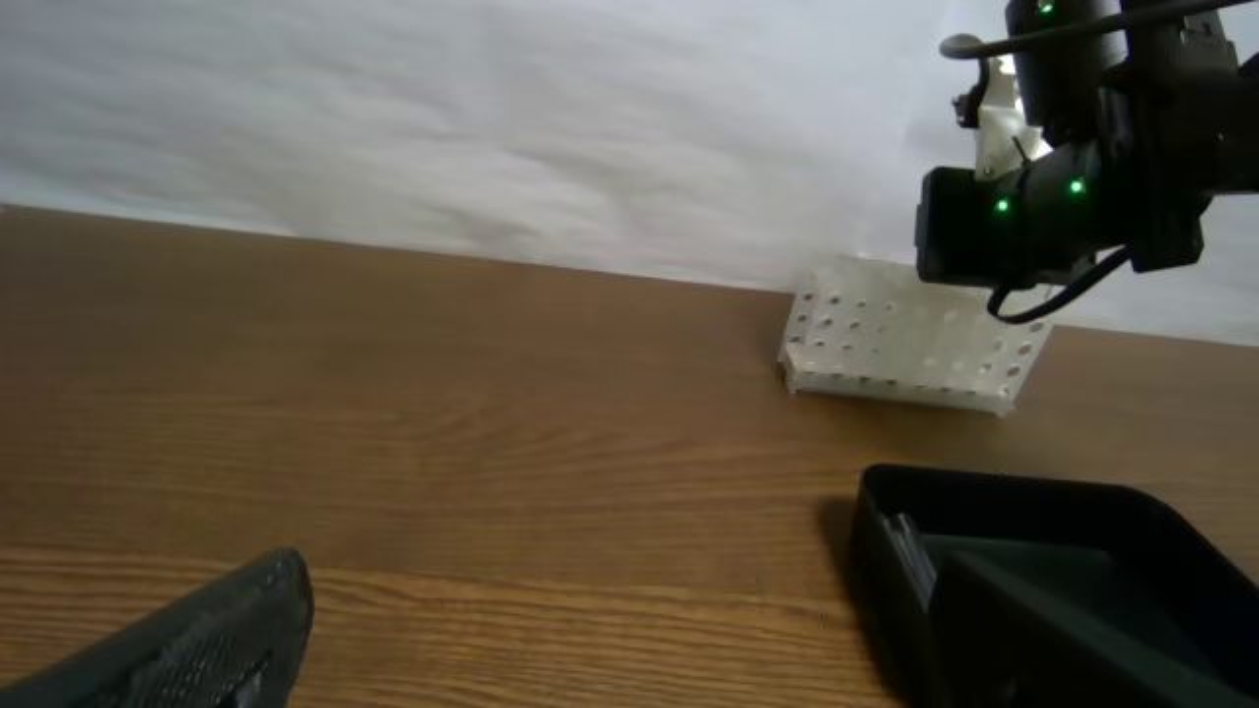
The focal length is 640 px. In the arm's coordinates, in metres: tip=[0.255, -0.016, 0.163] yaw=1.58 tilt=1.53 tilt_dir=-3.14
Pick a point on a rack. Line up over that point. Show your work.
Rack: at (905, 351)
Where the gripper would land: below the picture
Gap right in the picture ≈ 0.219 m
Gap up in the picture ≈ 0.351 m
Picture right, in the arm's axes = (cos(yaw), sin(yaw)) = (cos(1.58), sin(1.58)) = (-0.009, 1.000)
Picture up, in the arm's axes = (-sin(yaw), cos(yaw)) = (-1.000, -0.009)
Move = gap right * picture right + gap up * picture up = 0.219 * (-0.009, 1.000) + 0.351 * (-1.000, -0.009) = (-0.353, 0.216) m
Goal = tip + move = (0.255, -0.016) + (-0.353, 0.216) = (-0.098, 0.200) m
Length of the move = sqrt((-0.353)^2 + 0.216^2) = 0.414 m
Lined up before the move (within 0.02 m)? 0.414 >= 0.02, so no
